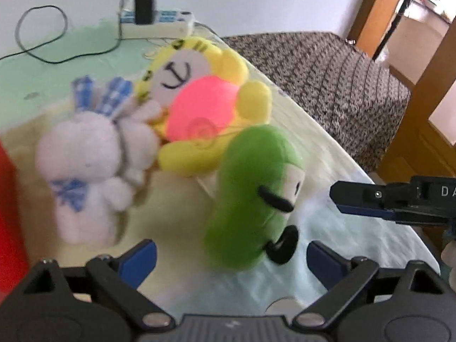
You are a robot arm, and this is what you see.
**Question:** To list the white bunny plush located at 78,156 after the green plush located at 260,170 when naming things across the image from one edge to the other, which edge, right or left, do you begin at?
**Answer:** Right

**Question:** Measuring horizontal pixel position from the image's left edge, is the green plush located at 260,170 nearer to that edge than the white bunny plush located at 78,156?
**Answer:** No

